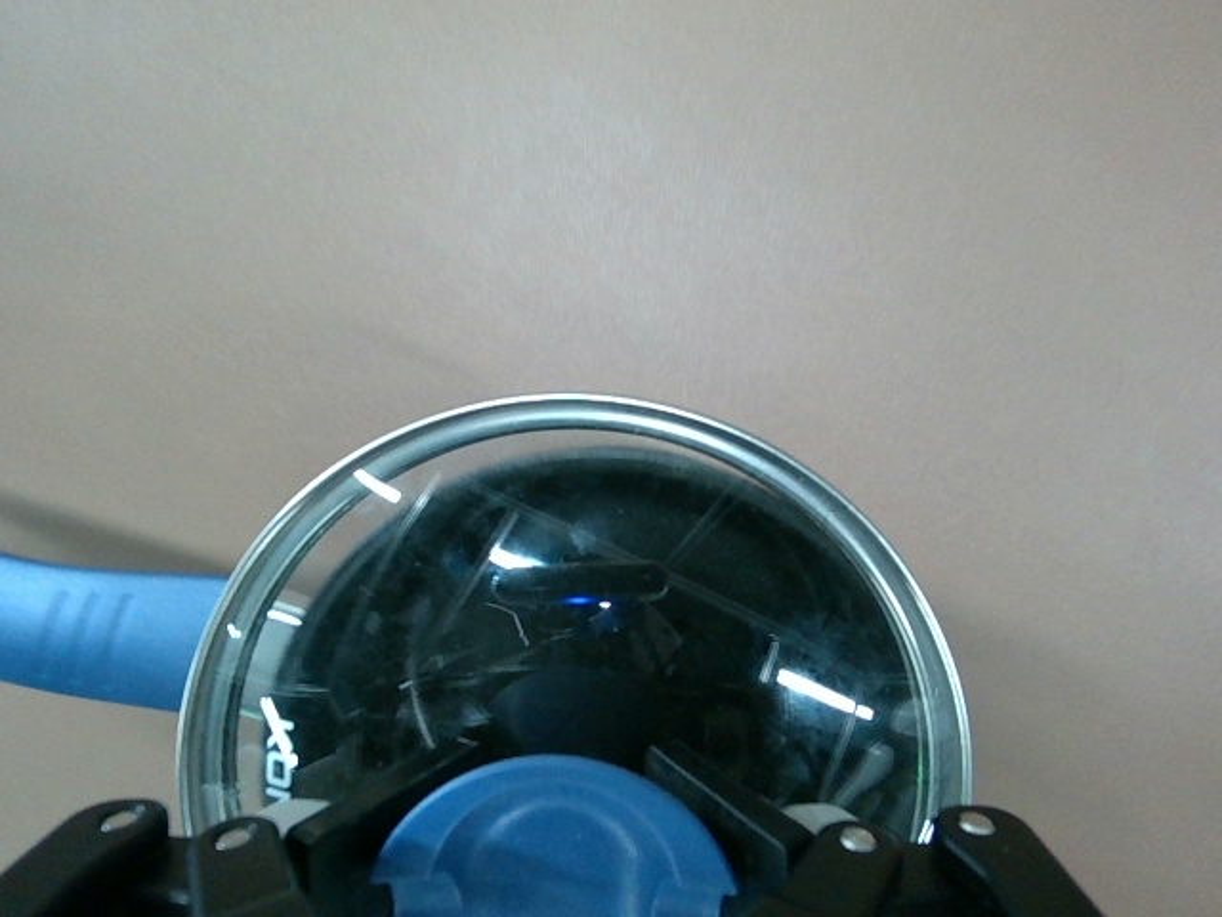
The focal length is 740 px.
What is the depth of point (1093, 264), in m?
0.240
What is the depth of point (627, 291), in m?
0.249
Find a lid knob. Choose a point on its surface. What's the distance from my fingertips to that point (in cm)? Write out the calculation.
Where the fingertips would meet: pixel (570, 746), depth ≈ 16.4 cm
Lid knob: pixel (554, 841), depth ≈ 11.6 cm
Ahead = object depth − fingertip depth = 11.6 − 16.4 = -4.8 cm
Right of the fingertips ≈ 0.1 cm
Down from the fingertips ≈ -0.3 cm
Straight-line distance = √(ahead² + right² + down²) = √((-4.8)² + 0.1² + (-0.3)²) = 4.8 cm
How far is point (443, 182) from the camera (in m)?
0.248
